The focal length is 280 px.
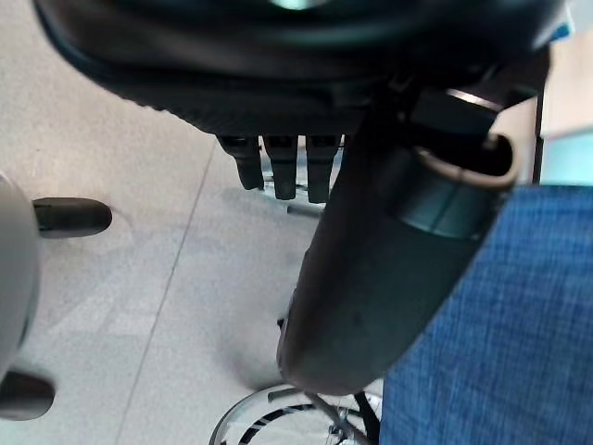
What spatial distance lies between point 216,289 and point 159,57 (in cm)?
62.8

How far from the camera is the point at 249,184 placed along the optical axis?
0.17 meters

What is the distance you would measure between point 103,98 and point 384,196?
652 millimetres

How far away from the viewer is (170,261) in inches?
22.95

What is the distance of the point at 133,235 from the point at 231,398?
42.9 centimetres

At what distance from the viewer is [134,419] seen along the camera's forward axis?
0.58m

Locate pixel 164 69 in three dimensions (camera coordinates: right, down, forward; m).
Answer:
(-0.024, -0.027, 0.047)

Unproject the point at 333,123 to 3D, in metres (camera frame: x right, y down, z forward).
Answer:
(0.007, -0.030, 0.077)

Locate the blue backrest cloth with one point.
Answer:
(500,324)

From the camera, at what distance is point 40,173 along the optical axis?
0.49 meters

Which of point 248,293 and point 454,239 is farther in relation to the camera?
point 248,293

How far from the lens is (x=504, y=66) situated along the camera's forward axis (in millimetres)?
49

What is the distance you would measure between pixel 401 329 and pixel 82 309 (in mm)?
653

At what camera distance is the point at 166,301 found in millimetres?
586

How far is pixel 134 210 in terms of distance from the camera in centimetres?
55.4

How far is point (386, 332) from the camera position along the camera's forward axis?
6.8 cm

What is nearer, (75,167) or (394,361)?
(394,361)

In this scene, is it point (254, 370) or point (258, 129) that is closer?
point (258, 129)
